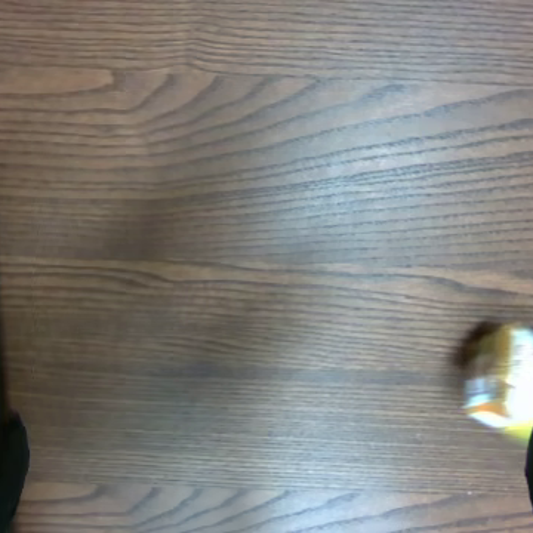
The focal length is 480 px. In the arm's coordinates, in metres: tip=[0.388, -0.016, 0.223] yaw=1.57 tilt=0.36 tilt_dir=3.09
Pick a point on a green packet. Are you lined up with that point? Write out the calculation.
Green packet: pixel (529, 378)
Spot straight below the gripper: (261, 284)
Offset right in the picture ≈ 0.172 m
Offset up in the picture ≈ -0.055 m
Picture right, in the arm's axes = (cos(yaw), sin(yaw)) = (cos(1.57), sin(1.57)) = (0.001, 1.000)
Picture up, in the arm's axes = (-sin(yaw), cos(yaw)) = (-1.000, 0.001)
Move = offset right × picture right + offset up × picture up = 0.172 × (0.001, 1.000) + (-0.055) × (-1.000, 0.001) = (0.055, 0.172) m
Goal = tip + move = (0.388, -0.016) + (0.055, 0.172) = (0.443, 0.156) m
Length of the move = √(0.055² + 0.172²) = 0.181 m
Lined up (within 0.02 m)? 0.181 ≥ 0.02, so no
